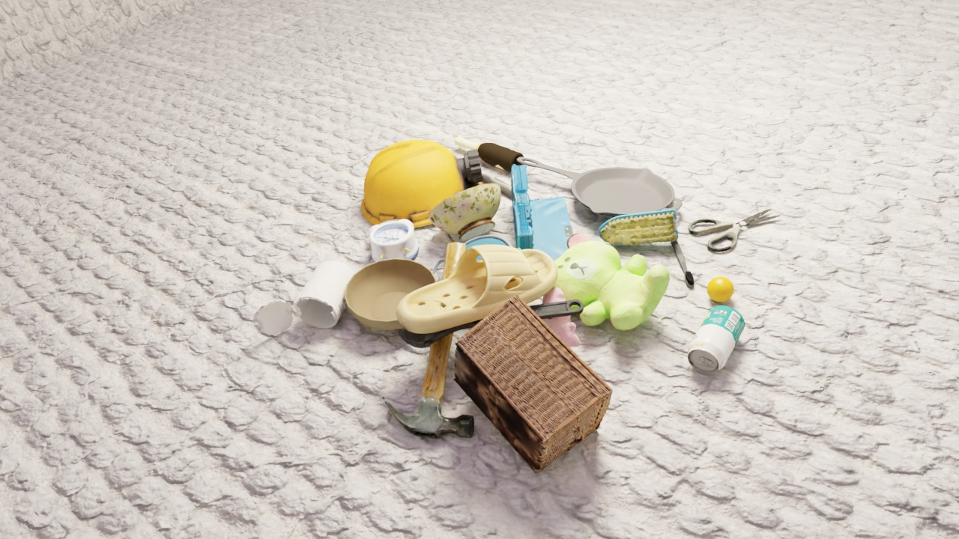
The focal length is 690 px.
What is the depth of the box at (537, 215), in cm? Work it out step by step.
Opposite edges: (514, 164), (556, 258)
Real size ≈ 18.8 cm
Size in the image = √((556 − 514)² + (258 − 164)²) = 103 px
Depth = focal length × real size / size in the image = 690 × 18.8 / 103 = 125.9 cm
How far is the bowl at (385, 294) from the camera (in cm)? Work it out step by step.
Opposite edges: (348, 281), (435, 280)
Real size ≈ 14.4 cm
Size in the image = √((435 − 348)² + (281 − 280)²) = 87 px
Depth = focal length × real size / size in the image = 690 × 14.4 / 87 = 114.2 cm
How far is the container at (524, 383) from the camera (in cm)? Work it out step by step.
Opposite edges: (478, 323), (581, 441)
Real size ≈ 20.7 cm
Size in the image = √((581 − 478)² + (441 − 323)²) = 157 px
Depth = focal length × real size / size in the image = 690 × 20.7 / 157 = 91.0 cm
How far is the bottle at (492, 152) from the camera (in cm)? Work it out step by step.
Opposite edges: (454, 138), (520, 163)
Real size ≈ 15.2 cm
Size in the image = √((520 − 454)² + (163 − 138)²) = 71 px
Depth = focal length × real size / size in the image = 690 × 15.2 / 71 = 147.7 cm
